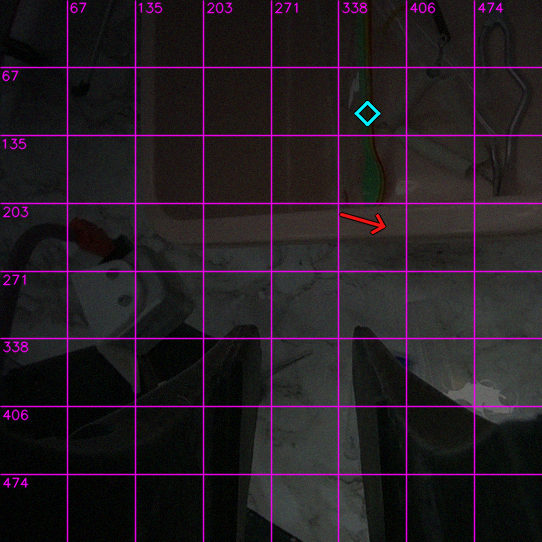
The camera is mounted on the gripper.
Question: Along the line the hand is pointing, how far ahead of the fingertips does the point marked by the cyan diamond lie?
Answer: 20.3cm

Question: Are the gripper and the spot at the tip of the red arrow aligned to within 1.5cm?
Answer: no

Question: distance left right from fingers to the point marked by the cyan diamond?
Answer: right by 3.5cm

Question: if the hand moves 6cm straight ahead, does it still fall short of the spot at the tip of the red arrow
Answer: no

